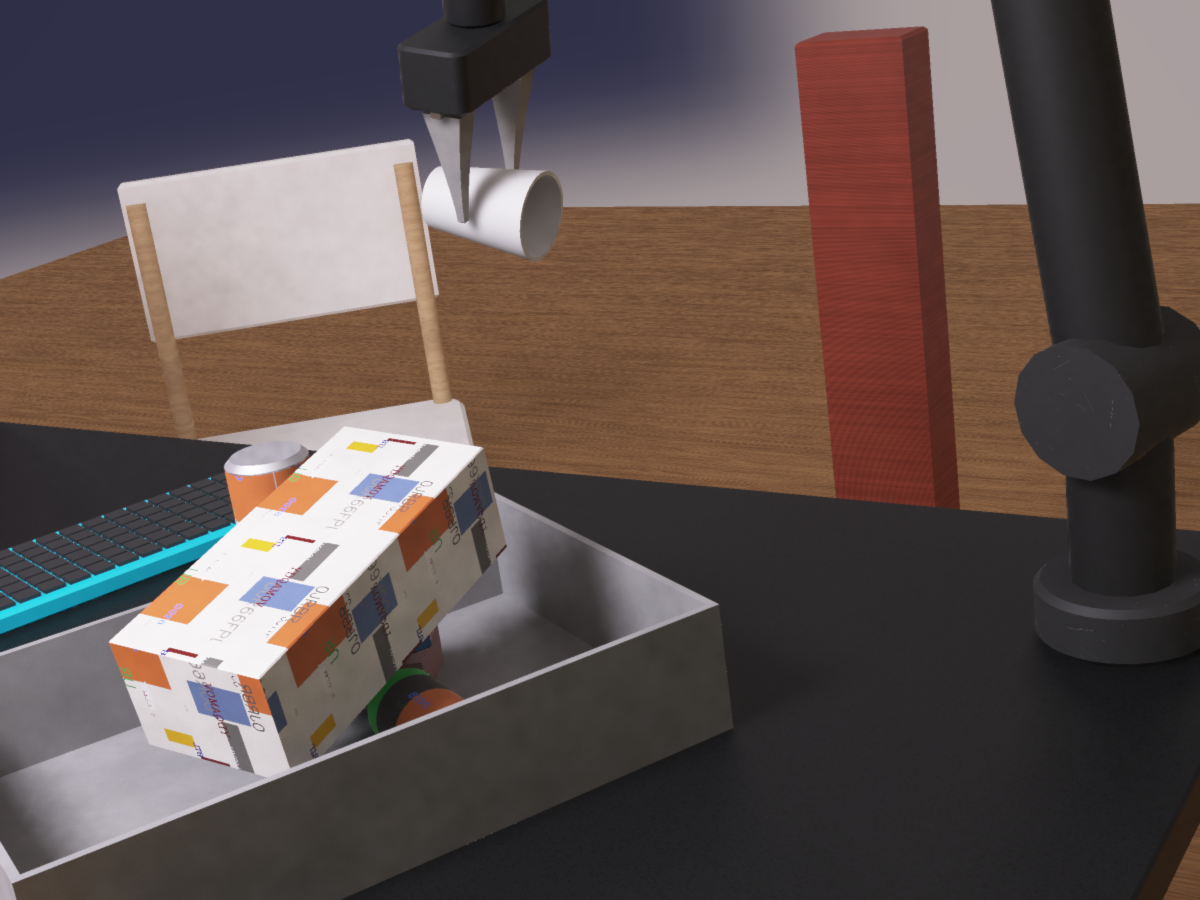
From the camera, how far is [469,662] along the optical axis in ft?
3.530

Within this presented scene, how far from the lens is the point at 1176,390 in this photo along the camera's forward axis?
932 millimetres

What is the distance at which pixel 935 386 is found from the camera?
83.40 inches

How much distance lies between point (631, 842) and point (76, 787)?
335 mm

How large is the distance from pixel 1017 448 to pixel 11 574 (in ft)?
8.047

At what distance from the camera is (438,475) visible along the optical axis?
0.951 metres

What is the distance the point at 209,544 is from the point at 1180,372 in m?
0.719

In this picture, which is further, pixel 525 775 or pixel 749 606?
pixel 749 606

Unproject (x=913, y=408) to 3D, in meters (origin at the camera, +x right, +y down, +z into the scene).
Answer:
(0.379, -0.050, 2.114)

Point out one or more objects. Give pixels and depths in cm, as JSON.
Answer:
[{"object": "cup", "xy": [500, 209], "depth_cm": 127.6}]

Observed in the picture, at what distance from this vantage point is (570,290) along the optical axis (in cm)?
505.7

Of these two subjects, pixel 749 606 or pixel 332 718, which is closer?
pixel 332 718

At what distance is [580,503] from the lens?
1316 millimetres

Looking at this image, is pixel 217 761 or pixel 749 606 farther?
pixel 749 606

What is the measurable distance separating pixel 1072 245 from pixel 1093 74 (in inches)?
3.47

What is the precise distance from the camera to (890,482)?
2.166 metres

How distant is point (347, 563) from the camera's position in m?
0.893

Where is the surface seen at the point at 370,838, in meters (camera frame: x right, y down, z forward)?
(-0.112, 0.190, 0.854)
